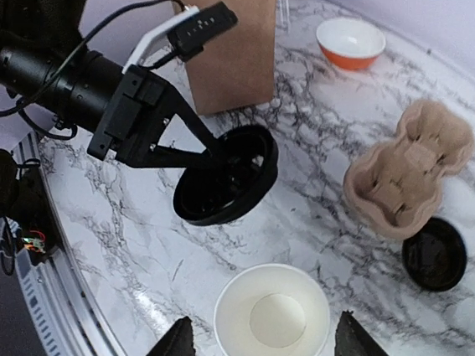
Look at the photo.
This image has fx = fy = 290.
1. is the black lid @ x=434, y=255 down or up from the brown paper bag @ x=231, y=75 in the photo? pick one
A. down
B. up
A
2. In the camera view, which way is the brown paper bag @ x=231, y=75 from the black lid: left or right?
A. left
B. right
A
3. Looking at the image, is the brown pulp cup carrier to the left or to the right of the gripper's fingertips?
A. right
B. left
A
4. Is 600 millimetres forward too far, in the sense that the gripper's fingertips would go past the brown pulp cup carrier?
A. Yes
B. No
A
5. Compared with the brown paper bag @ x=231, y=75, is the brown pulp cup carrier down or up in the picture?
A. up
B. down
B
